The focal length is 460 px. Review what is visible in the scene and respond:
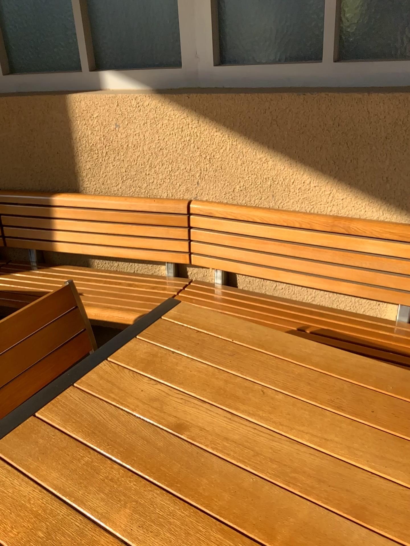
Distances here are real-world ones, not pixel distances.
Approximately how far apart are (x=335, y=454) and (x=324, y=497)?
0.10 metres

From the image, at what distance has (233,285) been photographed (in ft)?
7.28

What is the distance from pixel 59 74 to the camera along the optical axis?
2.26m

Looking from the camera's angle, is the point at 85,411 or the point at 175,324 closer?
the point at 85,411

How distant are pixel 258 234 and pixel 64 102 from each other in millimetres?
1112

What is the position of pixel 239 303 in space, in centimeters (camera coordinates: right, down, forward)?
(15, 14, 200)

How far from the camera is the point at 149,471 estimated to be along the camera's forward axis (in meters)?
0.86

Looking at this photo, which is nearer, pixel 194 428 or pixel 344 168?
pixel 194 428

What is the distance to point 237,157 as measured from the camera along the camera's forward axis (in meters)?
1.94

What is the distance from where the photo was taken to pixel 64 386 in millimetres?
1158

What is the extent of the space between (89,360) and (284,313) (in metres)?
0.95

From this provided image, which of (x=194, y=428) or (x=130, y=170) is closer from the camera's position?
(x=194, y=428)

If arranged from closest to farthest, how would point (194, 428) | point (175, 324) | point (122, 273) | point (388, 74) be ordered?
point (194, 428) < point (175, 324) < point (388, 74) < point (122, 273)

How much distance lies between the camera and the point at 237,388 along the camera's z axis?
1057mm

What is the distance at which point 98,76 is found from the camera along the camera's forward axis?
2.19 m

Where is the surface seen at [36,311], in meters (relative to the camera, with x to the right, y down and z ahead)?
(-0.46, 0.11, 1.25)

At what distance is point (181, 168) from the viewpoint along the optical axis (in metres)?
2.08

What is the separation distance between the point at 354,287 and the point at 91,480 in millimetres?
1317

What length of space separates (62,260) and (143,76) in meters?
1.04

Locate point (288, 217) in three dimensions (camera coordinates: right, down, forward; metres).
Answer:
(0.34, -0.22, 1.88)

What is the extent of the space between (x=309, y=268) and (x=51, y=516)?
4.53 ft

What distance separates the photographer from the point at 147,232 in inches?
86.5

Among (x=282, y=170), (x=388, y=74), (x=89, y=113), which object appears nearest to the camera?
(x=388, y=74)
